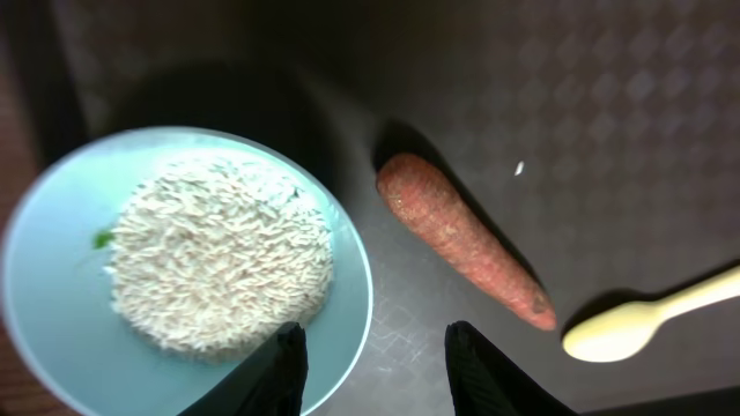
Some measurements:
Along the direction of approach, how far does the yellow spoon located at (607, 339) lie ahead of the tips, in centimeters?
8.1
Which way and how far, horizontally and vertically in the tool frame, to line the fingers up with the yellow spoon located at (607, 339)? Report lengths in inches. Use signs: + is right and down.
[5.1, 3.2]
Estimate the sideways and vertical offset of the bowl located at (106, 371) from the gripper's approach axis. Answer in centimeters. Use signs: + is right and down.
[-10.2, 4.8]
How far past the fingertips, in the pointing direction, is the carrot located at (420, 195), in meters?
0.065
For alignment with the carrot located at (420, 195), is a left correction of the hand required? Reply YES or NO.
NO
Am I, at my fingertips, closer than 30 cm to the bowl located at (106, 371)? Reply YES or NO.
YES
